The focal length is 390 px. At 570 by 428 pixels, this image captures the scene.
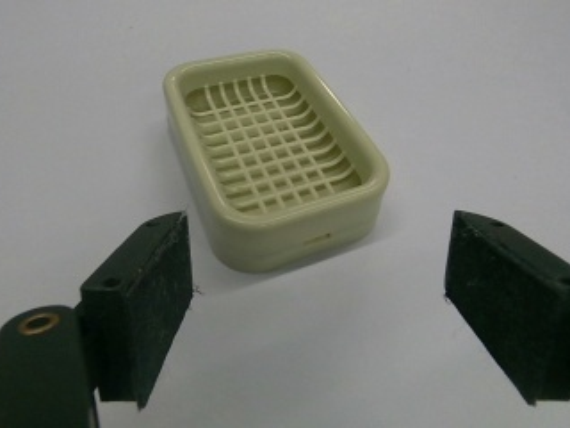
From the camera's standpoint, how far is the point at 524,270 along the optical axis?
0.246 ft

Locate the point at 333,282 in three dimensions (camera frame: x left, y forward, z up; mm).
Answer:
(-22, 175, -31)

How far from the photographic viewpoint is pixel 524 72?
29.7 cm

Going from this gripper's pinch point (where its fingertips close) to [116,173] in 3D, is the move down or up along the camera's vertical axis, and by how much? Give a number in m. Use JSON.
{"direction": "up", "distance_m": 0.029}

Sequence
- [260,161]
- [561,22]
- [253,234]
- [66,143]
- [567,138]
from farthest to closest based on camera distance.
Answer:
[561,22] > [567,138] > [66,143] > [260,161] > [253,234]

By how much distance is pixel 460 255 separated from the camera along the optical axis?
0.313 feet

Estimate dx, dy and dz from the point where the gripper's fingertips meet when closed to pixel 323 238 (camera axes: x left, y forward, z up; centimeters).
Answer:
(-0.9, 6.3, -0.3)

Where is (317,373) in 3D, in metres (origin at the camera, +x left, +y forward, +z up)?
(-0.013, 0.151, -0.062)

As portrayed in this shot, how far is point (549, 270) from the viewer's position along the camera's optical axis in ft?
0.24

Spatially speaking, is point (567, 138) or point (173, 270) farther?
point (567, 138)

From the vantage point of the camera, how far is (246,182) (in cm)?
18.9

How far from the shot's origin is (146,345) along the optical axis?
7.4cm

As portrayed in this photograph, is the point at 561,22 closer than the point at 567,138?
No

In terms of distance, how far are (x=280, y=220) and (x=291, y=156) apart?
2.11 inches

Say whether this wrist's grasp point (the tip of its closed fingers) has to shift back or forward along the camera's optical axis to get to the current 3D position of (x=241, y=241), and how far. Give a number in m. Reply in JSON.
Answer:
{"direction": "forward", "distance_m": 0.047}

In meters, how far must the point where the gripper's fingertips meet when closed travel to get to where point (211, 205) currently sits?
0.06

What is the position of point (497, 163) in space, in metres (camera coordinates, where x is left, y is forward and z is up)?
(-0.127, 0.232, 0.030)

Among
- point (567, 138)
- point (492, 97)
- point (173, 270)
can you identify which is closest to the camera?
point (173, 270)

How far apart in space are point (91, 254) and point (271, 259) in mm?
83

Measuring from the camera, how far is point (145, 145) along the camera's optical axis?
220 millimetres

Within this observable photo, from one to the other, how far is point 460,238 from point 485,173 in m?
0.15

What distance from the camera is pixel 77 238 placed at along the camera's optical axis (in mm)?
180

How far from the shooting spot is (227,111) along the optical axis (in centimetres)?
21.9

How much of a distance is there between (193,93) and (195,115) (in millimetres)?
16

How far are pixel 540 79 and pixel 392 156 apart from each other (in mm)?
159

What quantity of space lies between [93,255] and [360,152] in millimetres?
134

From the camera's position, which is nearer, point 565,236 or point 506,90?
point 565,236
